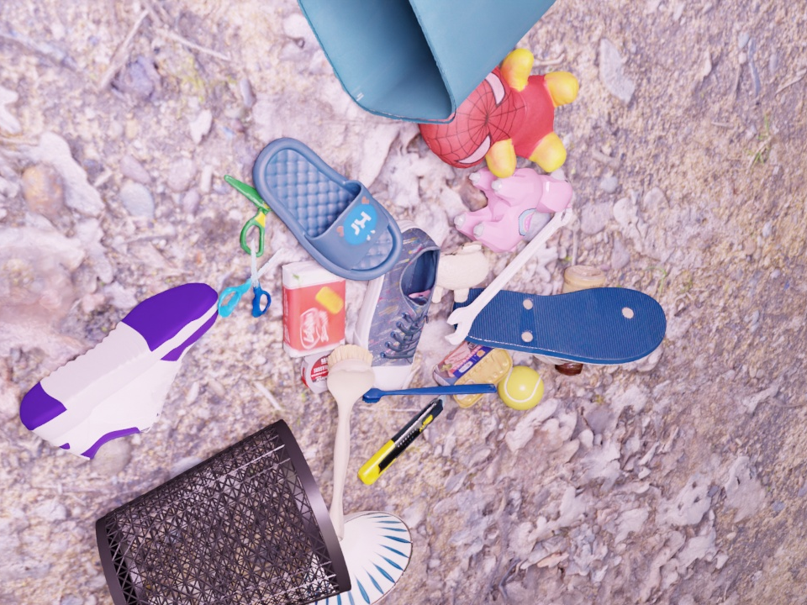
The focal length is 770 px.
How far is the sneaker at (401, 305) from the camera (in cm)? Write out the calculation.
Opposite edges: (417, 226), (374, 387)
Actual span parallel to the image plane ≈ 21.1 cm
Span in pixels = √((417 - 374)² + (387 - 226)²) = 167 px
Depth = focal length · actual span / span in pixels = 770 · 21.1 / 167 = 97.3 cm
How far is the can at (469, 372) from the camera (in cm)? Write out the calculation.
Opposite edges: (453, 398), (506, 350)
Actual span parallel to the image plane ≈ 10.0 cm
Span in pixels = √((506 - 453)² + (398 - 350)²) = 72 px
Depth = focal length · actual span / span in pixels = 770 · 10.0 / 72 = 106.9 cm
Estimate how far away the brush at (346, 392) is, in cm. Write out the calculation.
Opposite edges: (343, 344), (342, 538)
Actual span parallel to the image plane ≈ 24.6 cm
Span in pixels = √((343 - 342)² + (538 - 344)²) = 194 px
Depth = focal length · actual span / span in pixels = 770 · 24.6 / 194 = 97.6 cm
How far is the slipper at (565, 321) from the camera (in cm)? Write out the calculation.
Opposite edges: (471, 325), (666, 325)
Actual span parallel to the image plane ≈ 26.7 cm
Span in pixels = 666 - 471 = 195 px
Depth = focal length · actual span / span in pixels = 770 · 26.7 / 195 = 105.4 cm
